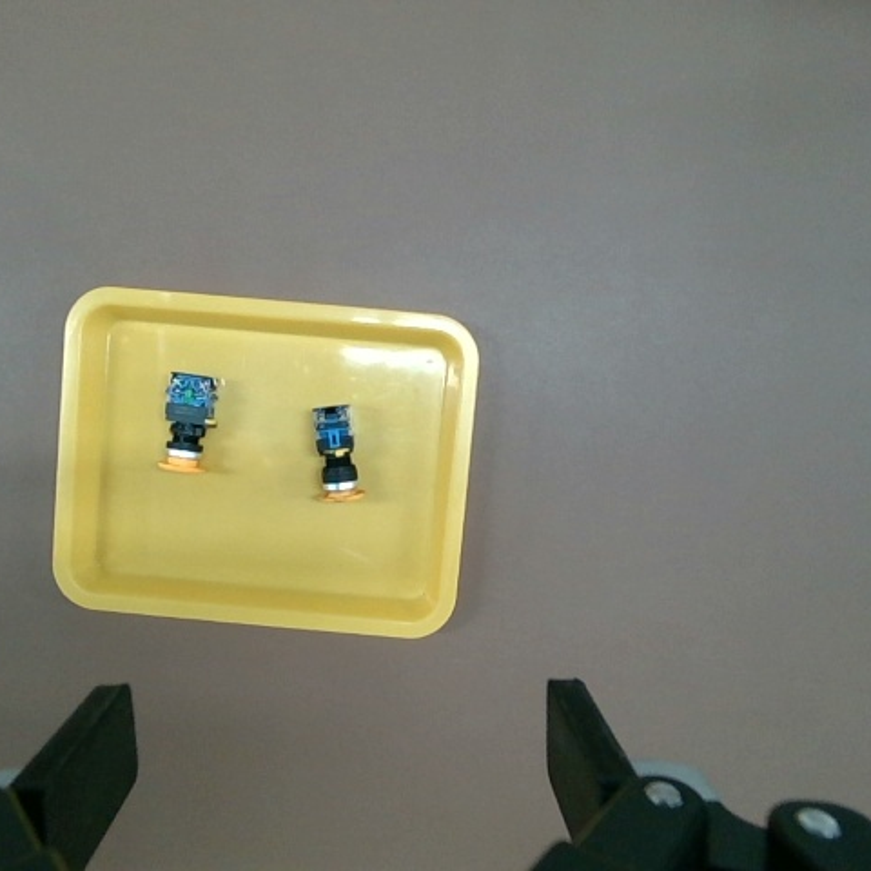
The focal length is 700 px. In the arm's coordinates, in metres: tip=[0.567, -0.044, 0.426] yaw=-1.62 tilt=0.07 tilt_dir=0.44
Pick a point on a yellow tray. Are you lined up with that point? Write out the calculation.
Yellow tray: at (258, 608)
Where the gripper would land: (386, 480)
Offset right in the image ≈ -0.106 m
Offset up in the image ≈ -0.101 m
Image right, in the arm's axes = (cos(yaw), sin(yaw)) = (cos(-1.62), sin(-1.62)) = (-0.049, -0.999)
Image up, in the arm's axes = (-sin(yaw), cos(yaw)) = (0.999, -0.049)
Move = offset right * image right + offset up * image up = -0.106 * (-0.049, -0.999) + (-0.101) * (0.999, -0.049) = (-0.096, 0.111) m
New position = tip + move = (0.567, -0.044) + (-0.096, 0.111) = (0.471, 0.067) m
Length of the move = sqrt((-0.096)^2 + 0.111^2) = 0.147 m
Lined up (within 0.02 m)? 0.147 >= 0.02, so no
